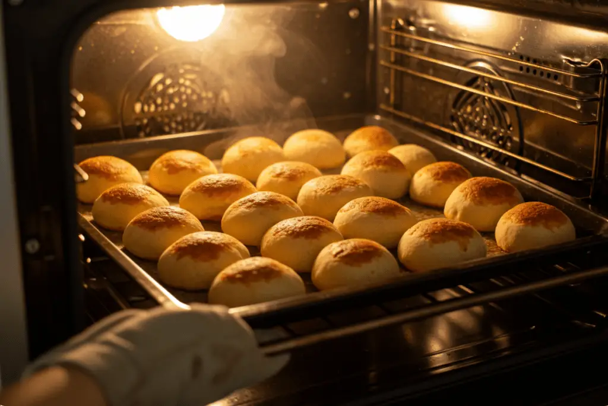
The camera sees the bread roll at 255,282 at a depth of 37 inches.
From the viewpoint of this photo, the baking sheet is 45 inches away.
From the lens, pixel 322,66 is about 51 inches away.
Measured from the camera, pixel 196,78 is 49 inches away.
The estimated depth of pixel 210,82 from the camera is 49 inches.
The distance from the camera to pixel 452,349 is 39 inches.
